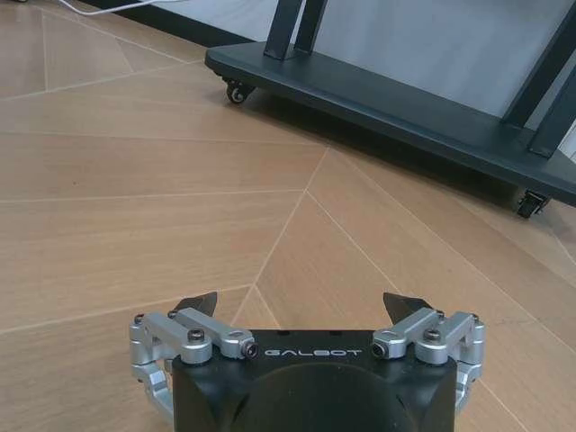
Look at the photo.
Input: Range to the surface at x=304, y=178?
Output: ~49.9 centimeters
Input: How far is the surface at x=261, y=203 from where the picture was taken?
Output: ~41.4 centimeters
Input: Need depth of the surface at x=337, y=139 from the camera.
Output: ~66.9 centimeters
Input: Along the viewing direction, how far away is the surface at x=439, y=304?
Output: ~35.2 centimeters
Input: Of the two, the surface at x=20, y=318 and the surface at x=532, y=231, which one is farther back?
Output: The surface at x=532, y=231
